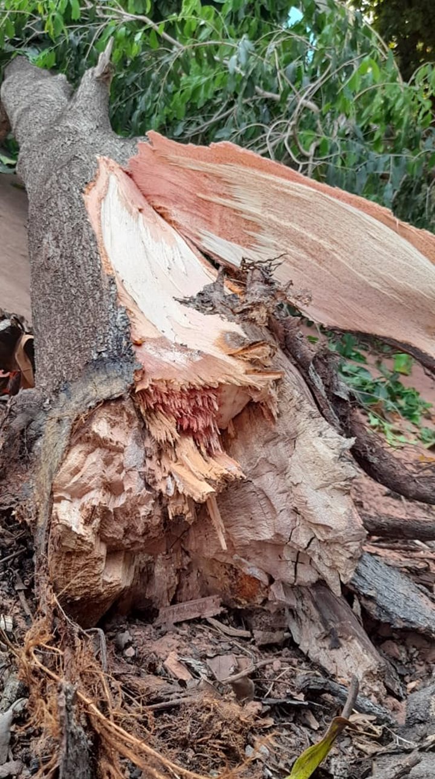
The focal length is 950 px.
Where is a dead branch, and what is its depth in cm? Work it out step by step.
Pixel: (342, 696)
Endpoints: (299, 679), (394, 718)
Size in the image = sqrt((394 - 299)^2 + (718 - 679)^2) = 103 px
True size: about 16.1 cm
Depth = focal length * true size / size in the image = 950 * 16.1 / 103 = 148.5 cm
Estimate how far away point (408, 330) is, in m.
1.963
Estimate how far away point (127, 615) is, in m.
1.630
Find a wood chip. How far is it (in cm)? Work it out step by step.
Pixel: (190, 610)
Endpoints: (155, 620), (220, 603)
Size in the image = sqrt((220 - 155)^2 + (620 - 603)^2) = 67 px
True size: about 11.5 cm
Depth = focal length * true size / size in the image = 950 * 11.5 / 67 = 163.1 cm
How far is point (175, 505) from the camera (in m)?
1.499
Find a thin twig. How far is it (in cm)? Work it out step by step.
Pixel: (247, 671)
Endpoints: (222, 683), (276, 657)
Size in the image = sqrt((276 - 222)^2 + (683 - 657)^2) = 60 px
True size: about 9.2 cm
Depth = focal length * true size / size in the image = 950 * 9.2 / 60 = 145.7 cm
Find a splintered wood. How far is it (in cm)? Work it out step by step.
Pixel: (193, 446)
Endpoints: (110, 162), (228, 602)
Size in the image = sqrt((228 - 110)^2 + (602 - 162)^2) = 456 px
True size: about 75.7 cm
Depth = focal length * true size / size in the image = 950 * 75.7 / 456 = 157.7 cm
